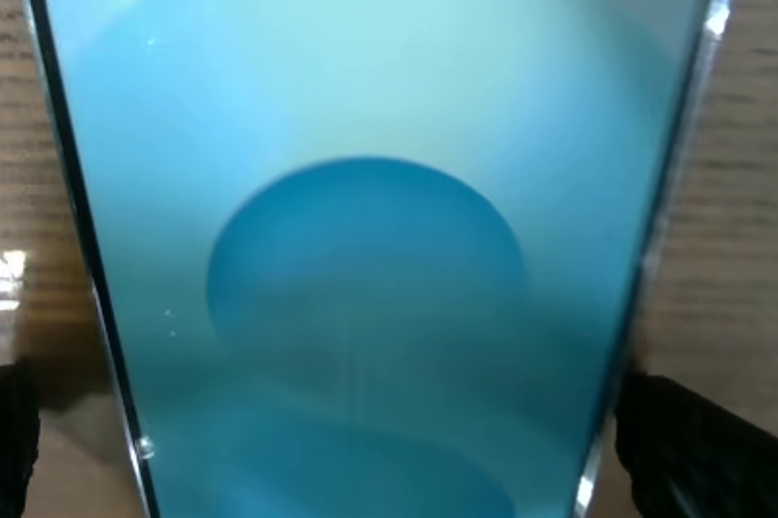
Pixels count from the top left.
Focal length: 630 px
camera view, up or down, to get the fingers pointed at the phone at pixel (370,89)
A) down B) up
Answer: B
